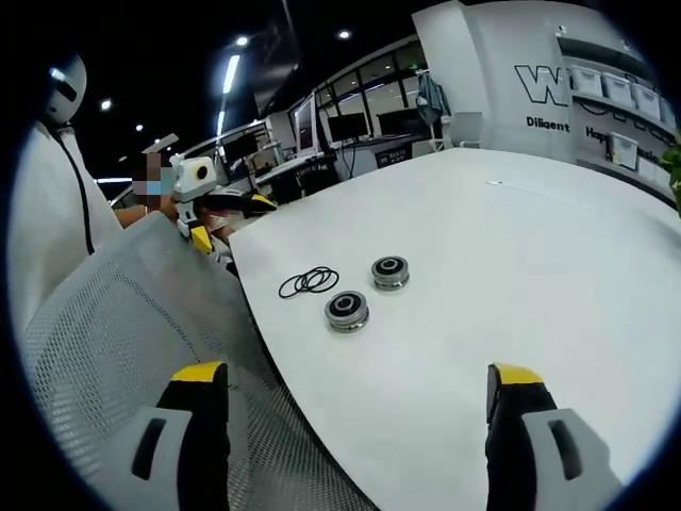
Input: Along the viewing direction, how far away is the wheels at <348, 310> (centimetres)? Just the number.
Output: 20.3
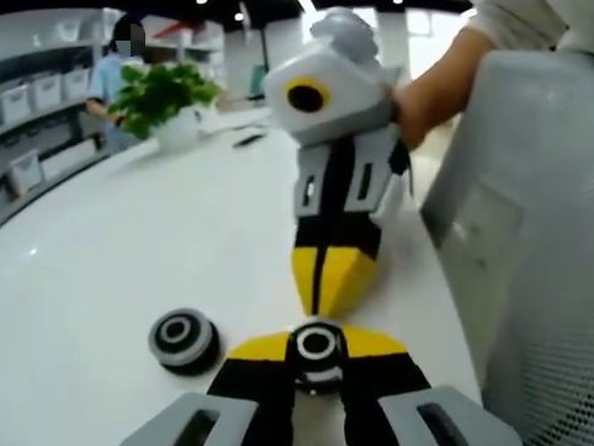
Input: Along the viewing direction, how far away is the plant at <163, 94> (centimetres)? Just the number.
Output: 61.4
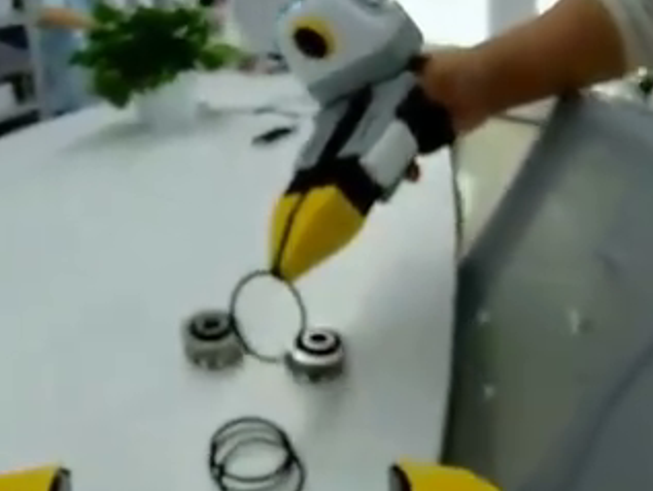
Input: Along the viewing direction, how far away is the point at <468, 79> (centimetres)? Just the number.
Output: 27.4
